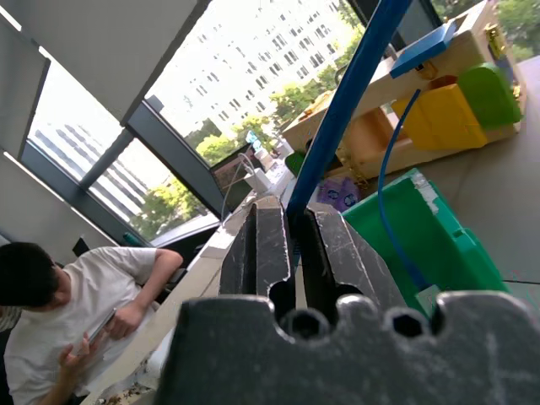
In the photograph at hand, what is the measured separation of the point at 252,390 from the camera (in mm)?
48

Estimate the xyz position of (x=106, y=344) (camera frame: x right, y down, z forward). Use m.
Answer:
(-0.466, 0.420, 0.966)

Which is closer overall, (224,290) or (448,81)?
(224,290)

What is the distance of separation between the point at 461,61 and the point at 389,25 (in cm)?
35.4

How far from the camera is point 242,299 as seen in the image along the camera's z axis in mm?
63

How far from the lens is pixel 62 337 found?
0.983 metres

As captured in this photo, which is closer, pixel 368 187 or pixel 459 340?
pixel 459 340

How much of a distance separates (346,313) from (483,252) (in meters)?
0.239

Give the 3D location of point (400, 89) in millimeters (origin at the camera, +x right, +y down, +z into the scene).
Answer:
(163, -136, 400)

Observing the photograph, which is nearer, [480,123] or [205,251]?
[480,123]

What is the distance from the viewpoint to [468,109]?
1.151 ft

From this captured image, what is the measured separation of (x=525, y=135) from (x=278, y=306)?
0.473 m

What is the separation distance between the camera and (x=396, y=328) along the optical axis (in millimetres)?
63

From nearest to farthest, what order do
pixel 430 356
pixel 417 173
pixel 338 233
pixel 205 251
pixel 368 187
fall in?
pixel 430 356 < pixel 338 233 < pixel 417 173 < pixel 368 187 < pixel 205 251

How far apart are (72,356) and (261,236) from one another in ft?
3.578

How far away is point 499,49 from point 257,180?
52.7cm

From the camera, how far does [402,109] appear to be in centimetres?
40.5

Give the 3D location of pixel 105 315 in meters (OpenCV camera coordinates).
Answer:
(-0.497, 0.352, 1.022)

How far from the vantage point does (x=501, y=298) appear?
2.46 inches

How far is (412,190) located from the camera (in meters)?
0.332

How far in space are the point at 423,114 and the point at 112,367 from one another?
85.9 cm

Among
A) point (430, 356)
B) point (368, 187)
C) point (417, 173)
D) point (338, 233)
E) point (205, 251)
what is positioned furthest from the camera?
point (205, 251)

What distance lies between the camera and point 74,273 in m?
1.054
